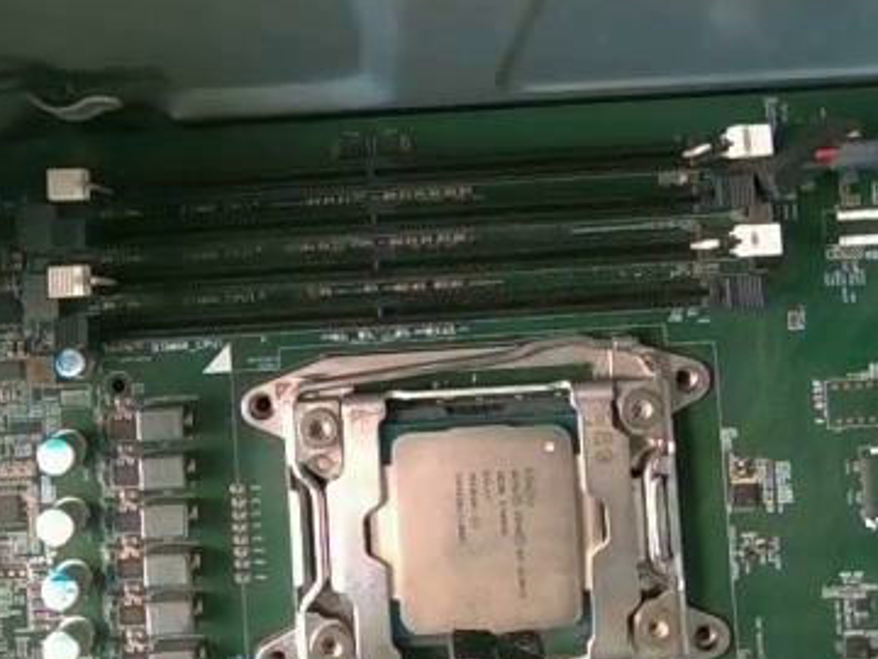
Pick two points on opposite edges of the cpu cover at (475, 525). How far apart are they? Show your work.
Actual size ≈ 8.2 cm
Opposite edges: (291, 536), (676, 514)
Apparent size = √((676 − 291)² + (536 − 514)²) = 386 px
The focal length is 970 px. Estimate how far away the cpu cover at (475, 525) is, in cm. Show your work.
Distance = focal length × actual size / apparent size = 970 × 8.2 / 386 = 20.6 cm
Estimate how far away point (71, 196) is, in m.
0.201
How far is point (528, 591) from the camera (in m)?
0.203
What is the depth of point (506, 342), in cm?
21.4
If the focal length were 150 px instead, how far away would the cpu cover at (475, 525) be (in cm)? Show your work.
Distance = focal length × actual size / apparent size = 150 × 8.2 / 386 = 3.2 cm
